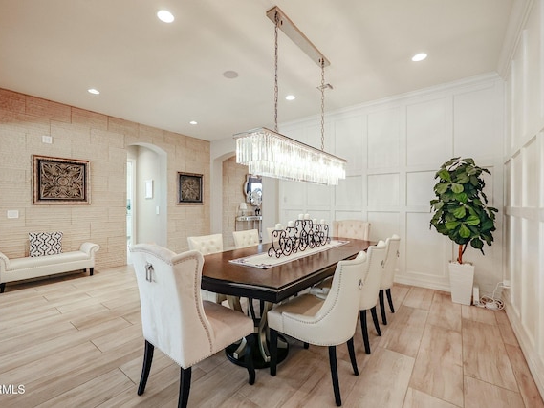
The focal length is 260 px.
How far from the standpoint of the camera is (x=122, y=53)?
2.75 metres

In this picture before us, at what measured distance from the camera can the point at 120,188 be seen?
5.05m

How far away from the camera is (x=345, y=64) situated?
10.2ft

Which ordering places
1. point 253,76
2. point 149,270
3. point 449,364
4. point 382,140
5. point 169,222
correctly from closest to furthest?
point 149,270
point 449,364
point 253,76
point 382,140
point 169,222

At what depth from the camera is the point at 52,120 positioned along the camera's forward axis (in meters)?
4.12

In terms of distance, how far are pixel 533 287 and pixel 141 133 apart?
6.16 meters

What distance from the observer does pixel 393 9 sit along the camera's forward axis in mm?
2230

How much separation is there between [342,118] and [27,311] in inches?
208

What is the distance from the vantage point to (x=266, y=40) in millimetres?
2621

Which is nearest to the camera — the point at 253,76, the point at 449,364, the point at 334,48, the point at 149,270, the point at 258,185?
the point at 149,270

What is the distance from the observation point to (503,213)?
338 cm

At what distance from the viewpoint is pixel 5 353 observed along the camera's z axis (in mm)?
2106

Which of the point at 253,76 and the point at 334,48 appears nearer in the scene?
the point at 334,48

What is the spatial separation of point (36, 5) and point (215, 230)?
536 centimetres

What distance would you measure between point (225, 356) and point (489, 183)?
3.84 m

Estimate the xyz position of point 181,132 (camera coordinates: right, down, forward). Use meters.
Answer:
(-2.13, -1.67, 5.96)

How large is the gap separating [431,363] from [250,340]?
146 cm

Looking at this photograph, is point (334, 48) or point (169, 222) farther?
point (169, 222)

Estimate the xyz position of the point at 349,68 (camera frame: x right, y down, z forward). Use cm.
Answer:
(93, -165, 320)

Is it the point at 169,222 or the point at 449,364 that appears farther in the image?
the point at 169,222

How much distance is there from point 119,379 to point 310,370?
1.39 m

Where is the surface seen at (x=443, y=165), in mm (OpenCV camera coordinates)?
(2200, -493, 3439)

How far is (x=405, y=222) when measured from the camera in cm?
408
